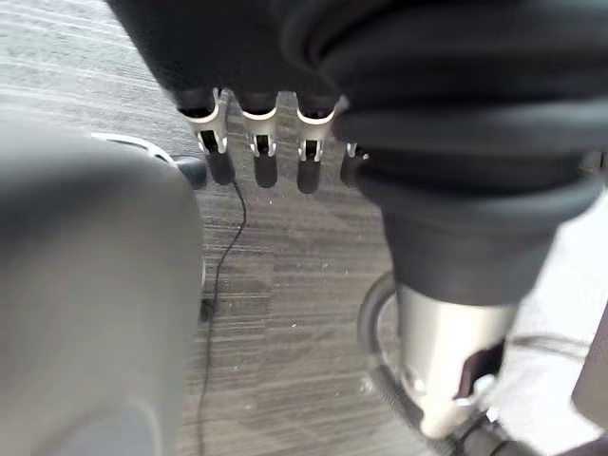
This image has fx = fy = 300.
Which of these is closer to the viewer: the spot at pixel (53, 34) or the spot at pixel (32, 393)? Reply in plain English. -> The spot at pixel (32, 393).
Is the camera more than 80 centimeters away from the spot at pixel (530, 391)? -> Yes
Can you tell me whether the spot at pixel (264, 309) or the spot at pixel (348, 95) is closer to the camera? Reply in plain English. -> The spot at pixel (348, 95), by the look of it.
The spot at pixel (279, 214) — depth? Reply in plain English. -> It's about 66.3 centimeters away.
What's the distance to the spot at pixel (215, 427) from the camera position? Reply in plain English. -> Roughly 71.5 centimeters from the viewpoint.
